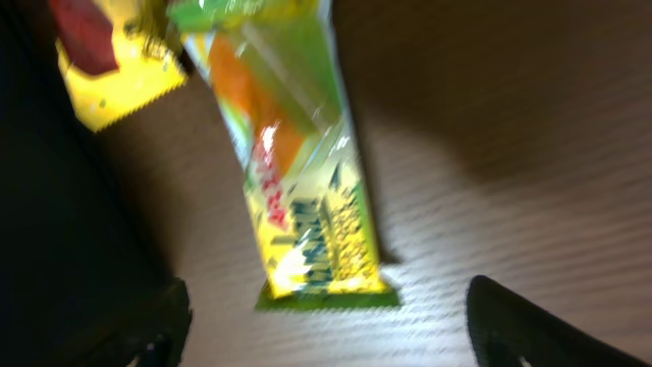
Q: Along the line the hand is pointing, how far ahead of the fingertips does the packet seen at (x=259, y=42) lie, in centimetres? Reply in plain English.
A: Counting only the direction the gripper points, the packet seen at (x=259, y=42) is ahead of the jaw tips by 4.5 centimetres.
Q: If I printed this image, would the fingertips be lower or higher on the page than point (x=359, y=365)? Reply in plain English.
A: The fingertips are higher in the image.
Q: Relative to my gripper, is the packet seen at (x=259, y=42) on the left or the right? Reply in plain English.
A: Relative to the gripper, the packet seen at (x=259, y=42) is on the left.
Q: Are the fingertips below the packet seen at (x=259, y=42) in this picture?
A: Yes.
